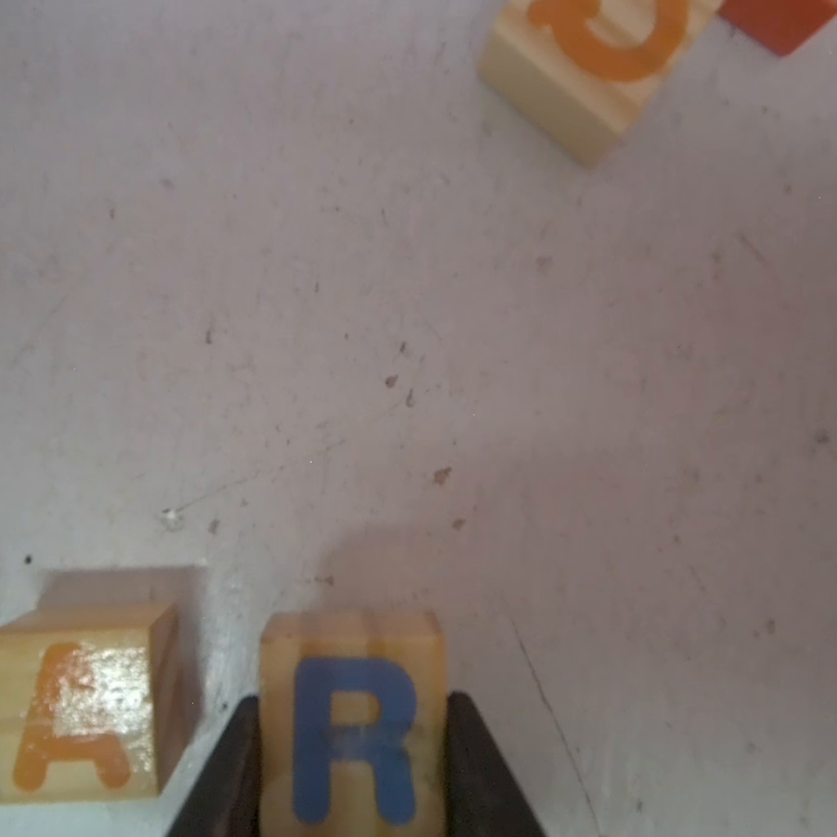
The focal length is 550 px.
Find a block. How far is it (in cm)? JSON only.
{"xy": [351, 701], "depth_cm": 8.7}
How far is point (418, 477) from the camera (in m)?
0.113
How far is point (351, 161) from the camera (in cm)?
11.4
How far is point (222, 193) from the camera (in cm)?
11.4
